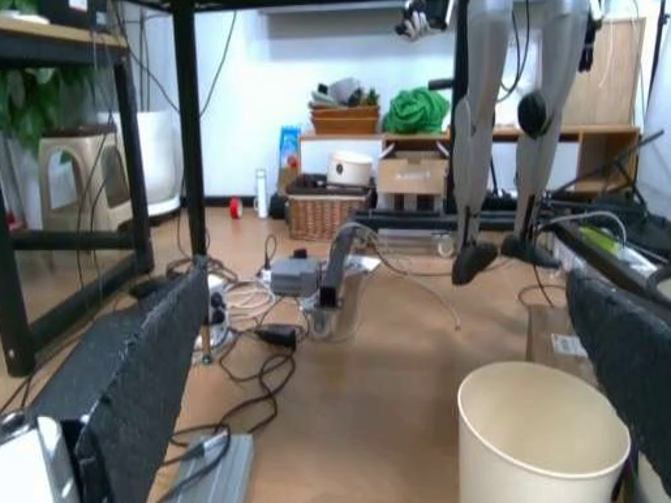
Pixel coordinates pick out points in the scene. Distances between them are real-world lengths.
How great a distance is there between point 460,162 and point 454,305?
493mm

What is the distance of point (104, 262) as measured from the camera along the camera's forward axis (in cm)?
200.5

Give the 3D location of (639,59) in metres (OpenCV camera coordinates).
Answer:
(1.535, -0.727, 2.114)

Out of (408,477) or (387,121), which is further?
(387,121)

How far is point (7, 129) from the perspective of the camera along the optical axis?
2.415 metres

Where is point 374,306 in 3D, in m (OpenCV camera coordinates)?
(0.147, 0.153, 1.567)

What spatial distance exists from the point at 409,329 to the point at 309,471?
0.625 metres

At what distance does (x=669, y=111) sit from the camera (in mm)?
1943

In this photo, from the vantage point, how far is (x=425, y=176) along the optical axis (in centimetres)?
208.5

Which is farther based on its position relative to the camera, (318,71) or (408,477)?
(318,71)

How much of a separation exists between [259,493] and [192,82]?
28.43 inches

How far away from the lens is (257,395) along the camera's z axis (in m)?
1.133

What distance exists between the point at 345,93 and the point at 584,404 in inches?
78.02

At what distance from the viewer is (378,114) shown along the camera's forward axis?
2.377 meters

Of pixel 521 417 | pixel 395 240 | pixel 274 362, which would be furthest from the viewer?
pixel 395 240

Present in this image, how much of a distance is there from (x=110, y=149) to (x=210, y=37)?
0.872 meters

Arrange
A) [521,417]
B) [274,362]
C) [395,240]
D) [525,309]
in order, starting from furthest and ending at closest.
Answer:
[395,240] → [525,309] → [274,362] → [521,417]

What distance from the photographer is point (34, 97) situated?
2376mm

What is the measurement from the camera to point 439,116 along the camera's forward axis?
236.6cm

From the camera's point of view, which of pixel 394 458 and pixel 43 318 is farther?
pixel 43 318

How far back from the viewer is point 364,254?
78.09 inches

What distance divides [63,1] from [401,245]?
154.5cm

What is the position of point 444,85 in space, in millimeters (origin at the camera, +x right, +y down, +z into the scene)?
(488, -552, 1884)
